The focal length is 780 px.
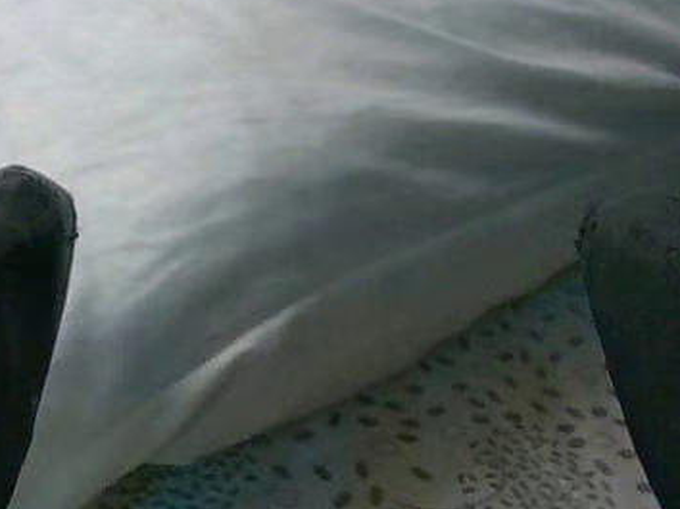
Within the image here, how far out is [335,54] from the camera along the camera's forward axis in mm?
282

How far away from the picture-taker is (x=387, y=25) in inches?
11.88

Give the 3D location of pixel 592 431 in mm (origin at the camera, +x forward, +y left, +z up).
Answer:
(358, -108, -75)

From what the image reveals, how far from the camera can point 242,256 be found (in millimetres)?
234

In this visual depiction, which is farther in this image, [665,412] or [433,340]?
[433,340]

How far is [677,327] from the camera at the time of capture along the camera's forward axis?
3.32 inches

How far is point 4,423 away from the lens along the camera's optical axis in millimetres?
77

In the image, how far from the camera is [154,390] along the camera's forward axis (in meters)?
0.226

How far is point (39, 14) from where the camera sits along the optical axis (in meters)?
0.304

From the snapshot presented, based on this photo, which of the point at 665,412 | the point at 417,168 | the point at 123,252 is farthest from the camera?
the point at 417,168

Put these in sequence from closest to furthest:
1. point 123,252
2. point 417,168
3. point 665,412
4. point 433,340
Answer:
1. point 665,412
2. point 123,252
3. point 417,168
4. point 433,340

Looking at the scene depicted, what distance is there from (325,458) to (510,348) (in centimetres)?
11.5

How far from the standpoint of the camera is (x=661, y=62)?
1.222ft

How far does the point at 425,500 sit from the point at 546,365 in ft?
0.337

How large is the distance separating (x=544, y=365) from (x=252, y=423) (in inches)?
6.80

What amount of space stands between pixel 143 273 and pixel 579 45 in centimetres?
22.6

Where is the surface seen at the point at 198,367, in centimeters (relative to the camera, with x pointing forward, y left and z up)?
(23.2, 4.2, -3.3)

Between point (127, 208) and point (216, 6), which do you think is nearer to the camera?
point (127, 208)

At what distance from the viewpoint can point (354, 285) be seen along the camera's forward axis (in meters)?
0.267

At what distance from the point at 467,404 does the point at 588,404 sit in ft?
0.186

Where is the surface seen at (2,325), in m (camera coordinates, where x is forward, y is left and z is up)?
(0.073, 0.032, -0.007)

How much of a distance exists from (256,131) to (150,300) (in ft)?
0.216

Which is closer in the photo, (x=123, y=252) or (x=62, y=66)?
(x=123, y=252)
